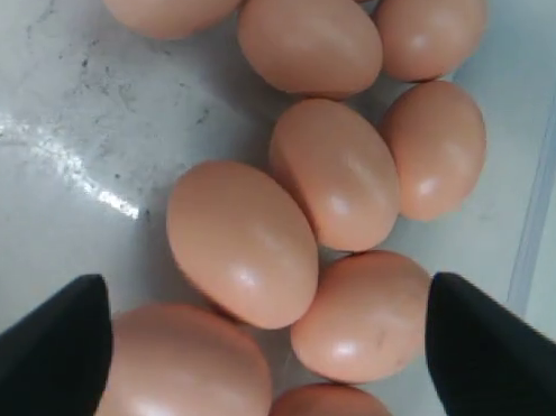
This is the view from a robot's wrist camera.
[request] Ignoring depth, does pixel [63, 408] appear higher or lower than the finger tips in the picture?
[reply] lower
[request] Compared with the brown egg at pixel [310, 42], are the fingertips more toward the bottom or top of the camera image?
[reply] bottom
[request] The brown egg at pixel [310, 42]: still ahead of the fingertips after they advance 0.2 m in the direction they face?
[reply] no
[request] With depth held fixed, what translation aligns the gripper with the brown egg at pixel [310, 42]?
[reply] 0.015 m to the right, 0.046 m up
